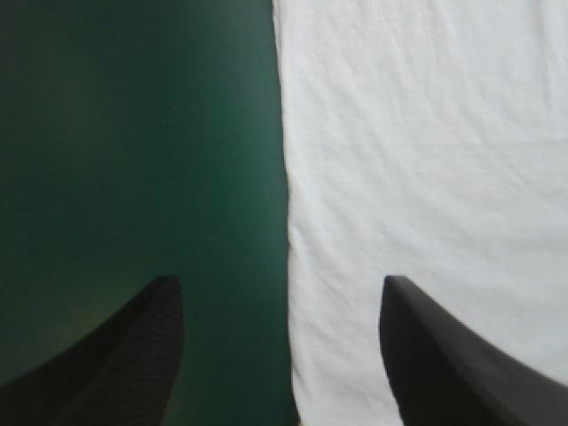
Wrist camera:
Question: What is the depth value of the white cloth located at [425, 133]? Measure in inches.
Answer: 12.3 inches

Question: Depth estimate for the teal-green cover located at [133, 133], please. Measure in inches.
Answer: 12.8 inches

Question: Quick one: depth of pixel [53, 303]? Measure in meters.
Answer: 0.301 meters

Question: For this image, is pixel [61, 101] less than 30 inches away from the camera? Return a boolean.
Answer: true

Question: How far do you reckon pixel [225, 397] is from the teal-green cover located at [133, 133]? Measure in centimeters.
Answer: 19.5 centimeters

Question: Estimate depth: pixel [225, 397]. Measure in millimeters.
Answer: 284 millimeters

